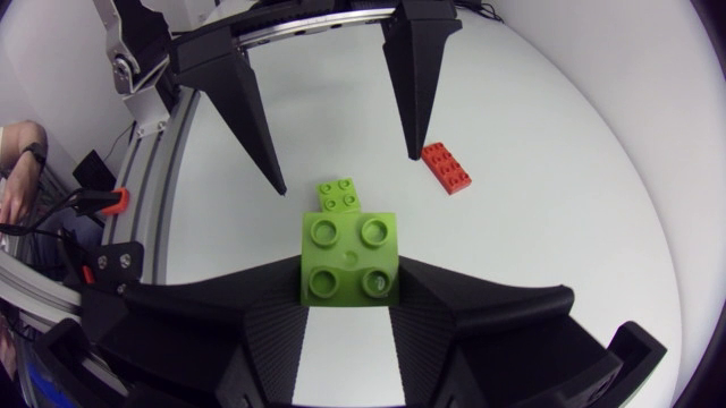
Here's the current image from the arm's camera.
Distance of the flat red brick from the lens? About 26.8 cm
gripper aperture needed for the lime green duplo? About 3.1 cm
What is the true 3D distance from the flat red brick near [446, 167] to the lime green duplo near [348, 260]? About 21.8 cm
Guess how far the lime green duplo is from the lens. About 8.2 cm
